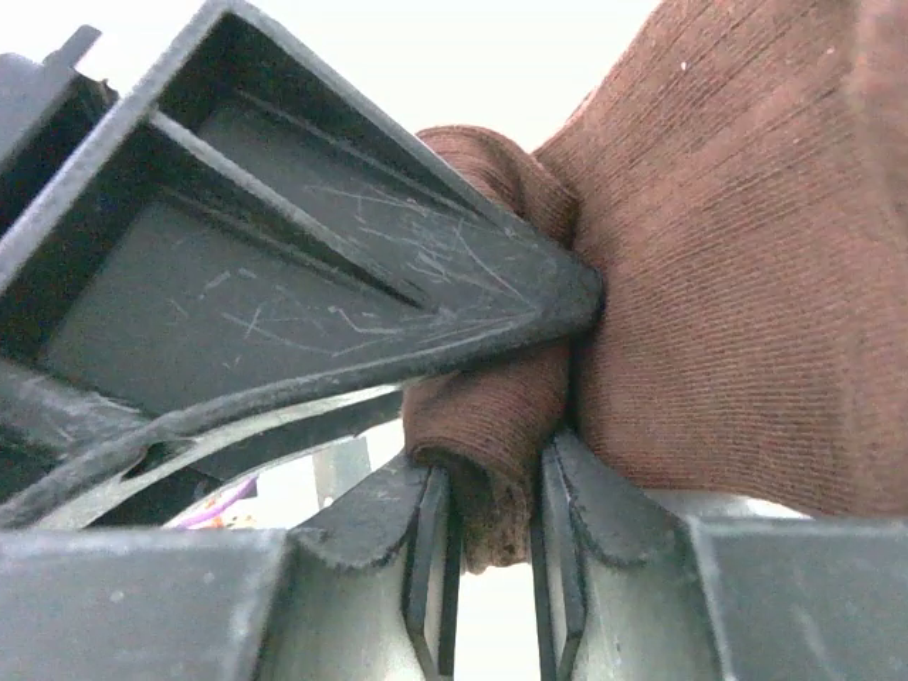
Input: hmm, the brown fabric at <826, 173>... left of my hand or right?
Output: Right.
